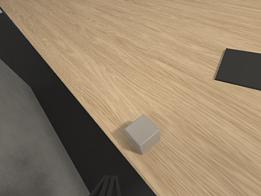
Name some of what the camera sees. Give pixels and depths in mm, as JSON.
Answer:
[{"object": "cube", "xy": [143, 134], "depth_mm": 172}, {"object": "tile", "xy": [252, 70], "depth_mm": 240}]

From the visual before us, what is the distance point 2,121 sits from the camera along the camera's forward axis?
564mm

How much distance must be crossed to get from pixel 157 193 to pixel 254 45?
0.336m

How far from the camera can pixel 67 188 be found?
1.988 ft

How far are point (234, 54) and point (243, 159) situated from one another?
0.669ft

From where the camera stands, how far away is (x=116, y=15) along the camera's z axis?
494 mm

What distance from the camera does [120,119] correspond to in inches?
9.11

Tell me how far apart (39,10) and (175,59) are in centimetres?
65.0

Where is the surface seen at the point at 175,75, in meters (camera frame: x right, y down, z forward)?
(0.087, -0.042, 0.273)

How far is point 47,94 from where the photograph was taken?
139.4cm

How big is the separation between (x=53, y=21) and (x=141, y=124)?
1.830 feet

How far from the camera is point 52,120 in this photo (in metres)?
1.182

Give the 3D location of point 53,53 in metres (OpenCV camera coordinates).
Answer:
(-0.204, -0.117, 0.408)

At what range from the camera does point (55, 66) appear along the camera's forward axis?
36.5 cm

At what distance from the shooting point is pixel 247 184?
0.144m
